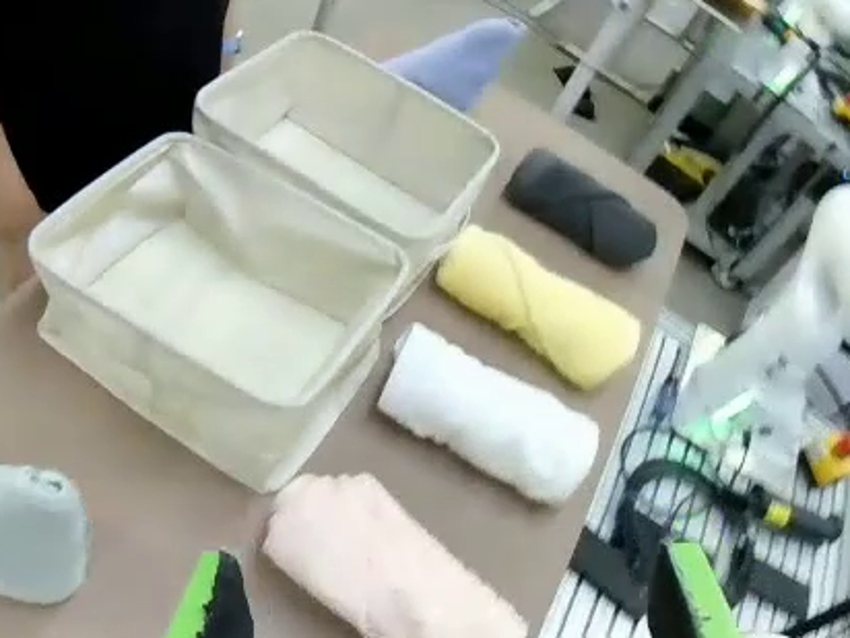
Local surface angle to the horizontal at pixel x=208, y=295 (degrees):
1°
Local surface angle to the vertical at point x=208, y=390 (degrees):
3°
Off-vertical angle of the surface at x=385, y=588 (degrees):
77°
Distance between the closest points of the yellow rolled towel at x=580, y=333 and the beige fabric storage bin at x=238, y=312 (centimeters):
10.6 cm
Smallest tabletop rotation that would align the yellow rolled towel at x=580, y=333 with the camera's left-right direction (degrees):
30°
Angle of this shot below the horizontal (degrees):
48°
